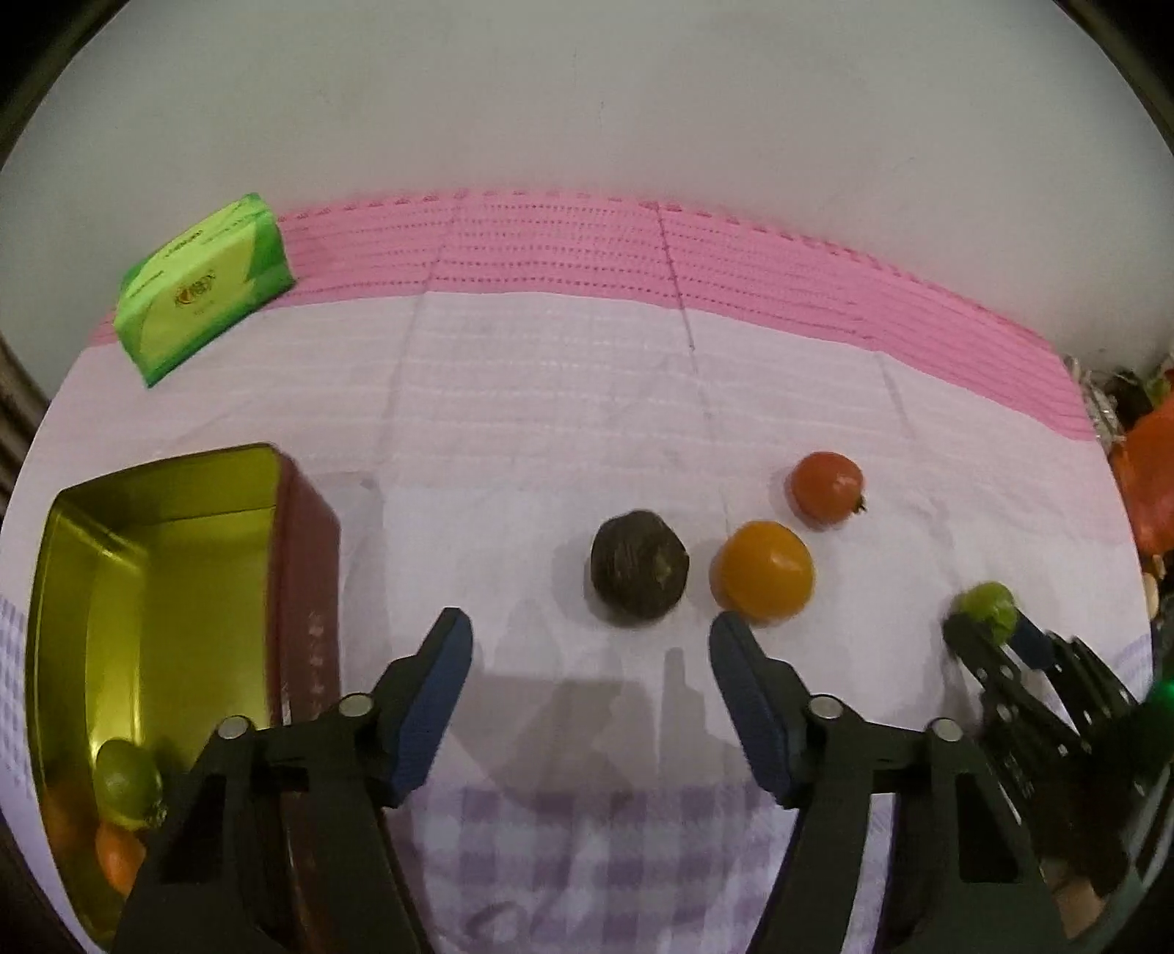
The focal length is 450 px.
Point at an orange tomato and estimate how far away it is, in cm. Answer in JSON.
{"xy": [765, 569], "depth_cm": 14.8}
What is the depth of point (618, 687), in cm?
15.1
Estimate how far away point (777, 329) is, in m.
0.255
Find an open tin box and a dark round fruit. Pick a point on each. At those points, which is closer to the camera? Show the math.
Open tin box: at (294, 514), depth ≈ 12.5 cm
Dark round fruit: at (639, 567), depth ≈ 14.6 cm
Compare the depths: 12.5 < 14.6
Closer to the camera: open tin box
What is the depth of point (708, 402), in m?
0.218
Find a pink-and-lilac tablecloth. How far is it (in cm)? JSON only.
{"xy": [551, 382], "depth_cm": 21.3}
